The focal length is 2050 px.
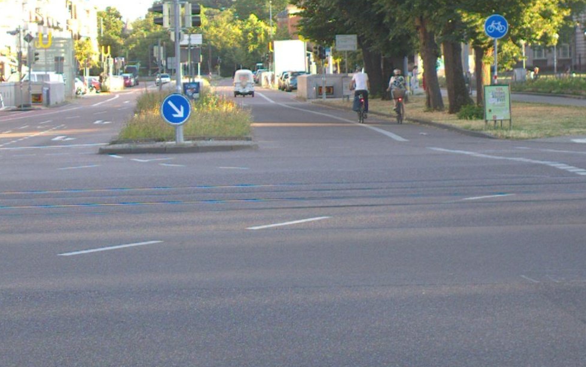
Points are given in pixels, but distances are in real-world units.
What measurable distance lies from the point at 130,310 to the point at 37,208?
1025 cm

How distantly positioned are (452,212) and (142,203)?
165 inches

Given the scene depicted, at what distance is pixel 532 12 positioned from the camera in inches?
2315

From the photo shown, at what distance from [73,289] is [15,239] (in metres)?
4.23

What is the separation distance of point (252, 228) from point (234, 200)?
411 cm

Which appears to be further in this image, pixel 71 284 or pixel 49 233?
pixel 49 233

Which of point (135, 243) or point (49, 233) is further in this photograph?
point (49, 233)

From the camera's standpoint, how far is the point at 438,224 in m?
20.3

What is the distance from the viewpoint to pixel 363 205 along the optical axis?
22.9 metres

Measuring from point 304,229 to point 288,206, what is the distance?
9.85 ft

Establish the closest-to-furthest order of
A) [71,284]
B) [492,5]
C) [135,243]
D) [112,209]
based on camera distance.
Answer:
[71,284], [135,243], [112,209], [492,5]

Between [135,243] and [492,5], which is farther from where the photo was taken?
[492,5]

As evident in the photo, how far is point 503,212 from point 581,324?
26.8 ft

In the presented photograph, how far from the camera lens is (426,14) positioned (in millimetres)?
73721

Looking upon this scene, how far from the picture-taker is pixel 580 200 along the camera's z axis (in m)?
22.7

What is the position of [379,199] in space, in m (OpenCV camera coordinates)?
(0.99, 0.18, 23.47)

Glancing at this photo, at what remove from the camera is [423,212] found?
70.7ft

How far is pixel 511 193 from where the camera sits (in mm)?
24028

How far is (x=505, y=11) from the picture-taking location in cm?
6033

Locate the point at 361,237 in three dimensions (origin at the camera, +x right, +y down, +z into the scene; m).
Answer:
(0.63, 0.50, 18.96)

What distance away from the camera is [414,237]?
1893 cm

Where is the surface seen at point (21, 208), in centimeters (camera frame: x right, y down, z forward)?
(-316, 29, 2379)

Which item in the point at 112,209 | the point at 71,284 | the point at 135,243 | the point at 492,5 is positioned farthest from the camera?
the point at 492,5
